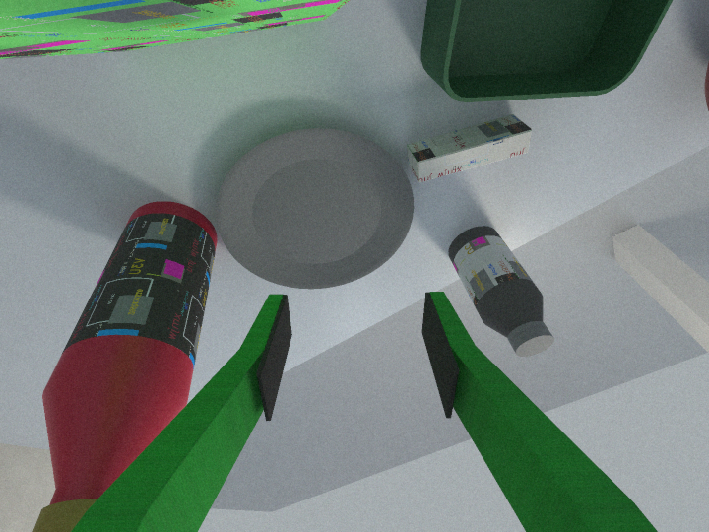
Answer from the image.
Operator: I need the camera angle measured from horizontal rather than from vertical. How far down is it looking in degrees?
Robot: 44°
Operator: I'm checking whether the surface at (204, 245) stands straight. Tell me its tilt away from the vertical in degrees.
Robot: 0°
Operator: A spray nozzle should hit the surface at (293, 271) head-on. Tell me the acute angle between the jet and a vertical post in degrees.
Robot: 20°
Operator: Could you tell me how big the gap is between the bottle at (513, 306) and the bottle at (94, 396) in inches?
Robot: 8.5 inches
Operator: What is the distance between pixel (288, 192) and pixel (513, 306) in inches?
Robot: 7.8 inches
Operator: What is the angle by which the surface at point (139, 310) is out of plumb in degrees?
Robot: 0°
